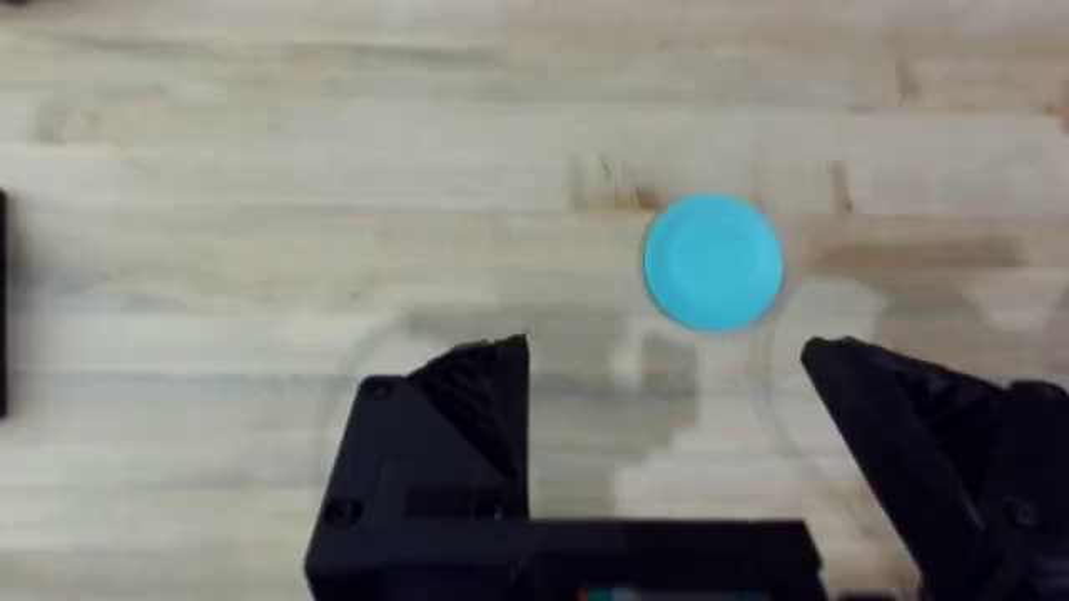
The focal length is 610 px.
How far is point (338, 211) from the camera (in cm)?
49.3
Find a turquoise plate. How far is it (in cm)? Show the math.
Pixel: (712, 264)
Edges: (642, 263), (782, 263)
Apparent span = 782 − 642 = 140 px
True span ≈ 11.6 cm
Depth = focal length × true span / apparent span = 610 × 11.6 / 140 = 50.5 cm
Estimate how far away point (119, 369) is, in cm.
47.9
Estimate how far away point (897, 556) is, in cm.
50.1
